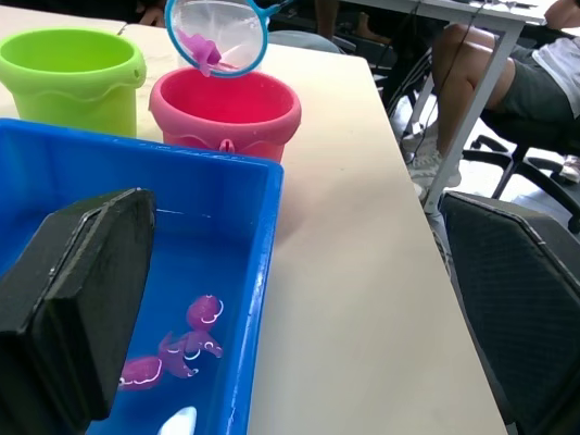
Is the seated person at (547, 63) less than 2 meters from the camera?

Yes

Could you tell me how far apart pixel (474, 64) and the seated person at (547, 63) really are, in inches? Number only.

12.0

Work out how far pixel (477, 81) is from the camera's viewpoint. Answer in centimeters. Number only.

124.8

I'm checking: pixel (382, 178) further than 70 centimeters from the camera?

No

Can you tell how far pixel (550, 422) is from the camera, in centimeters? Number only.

6.6

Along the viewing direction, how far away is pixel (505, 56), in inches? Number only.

45.6

